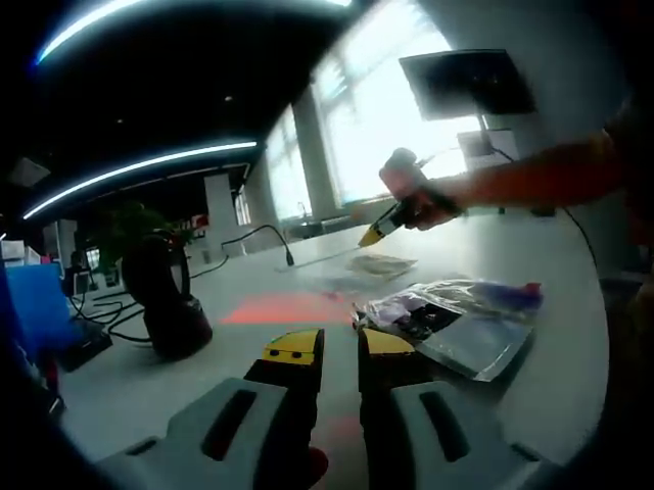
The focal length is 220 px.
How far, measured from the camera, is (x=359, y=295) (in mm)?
306

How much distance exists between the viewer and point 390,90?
4.592 feet

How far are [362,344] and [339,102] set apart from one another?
232.6cm

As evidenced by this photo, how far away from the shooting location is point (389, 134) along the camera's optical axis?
1565mm

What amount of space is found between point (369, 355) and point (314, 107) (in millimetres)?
2715

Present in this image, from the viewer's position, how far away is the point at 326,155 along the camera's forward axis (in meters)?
2.29

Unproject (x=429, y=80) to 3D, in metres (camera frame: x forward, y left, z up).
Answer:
(0.706, -0.432, 0.709)

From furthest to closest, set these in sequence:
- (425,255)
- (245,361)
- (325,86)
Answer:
1. (325,86)
2. (425,255)
3. (245,361)

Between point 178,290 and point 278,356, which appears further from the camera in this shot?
point 178,290

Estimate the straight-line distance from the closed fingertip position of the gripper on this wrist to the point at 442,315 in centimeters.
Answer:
10.3

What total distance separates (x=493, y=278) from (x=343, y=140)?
6.894 ft

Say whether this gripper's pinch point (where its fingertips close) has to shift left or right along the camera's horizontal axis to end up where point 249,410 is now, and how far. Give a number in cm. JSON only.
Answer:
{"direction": "left", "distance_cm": 2.2}

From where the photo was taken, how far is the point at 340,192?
7.503 feet

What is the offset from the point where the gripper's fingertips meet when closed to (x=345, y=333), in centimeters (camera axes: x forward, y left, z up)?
(8.0, -1.5, -4.6)

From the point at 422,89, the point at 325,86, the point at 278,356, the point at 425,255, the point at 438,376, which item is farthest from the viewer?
the point at 325,86

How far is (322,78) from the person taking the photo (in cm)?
199.9

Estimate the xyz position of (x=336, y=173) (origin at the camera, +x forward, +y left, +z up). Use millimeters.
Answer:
(2267, -36, 704)

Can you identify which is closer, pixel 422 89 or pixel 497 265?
pixel 497 265

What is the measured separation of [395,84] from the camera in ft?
4.39

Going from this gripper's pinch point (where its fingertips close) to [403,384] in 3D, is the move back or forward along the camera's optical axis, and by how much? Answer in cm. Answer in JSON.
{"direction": "back", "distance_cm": 6.4}

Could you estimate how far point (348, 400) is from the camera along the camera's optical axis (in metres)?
0.11

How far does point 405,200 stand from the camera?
1.158 feet

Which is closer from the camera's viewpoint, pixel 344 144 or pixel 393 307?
pixel 393 307

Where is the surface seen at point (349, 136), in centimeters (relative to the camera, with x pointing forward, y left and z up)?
(195.3, -16.3, 99.9)

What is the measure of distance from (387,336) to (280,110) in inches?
145.15

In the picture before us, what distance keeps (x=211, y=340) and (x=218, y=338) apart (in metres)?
0.01

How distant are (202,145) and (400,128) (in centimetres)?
316.4
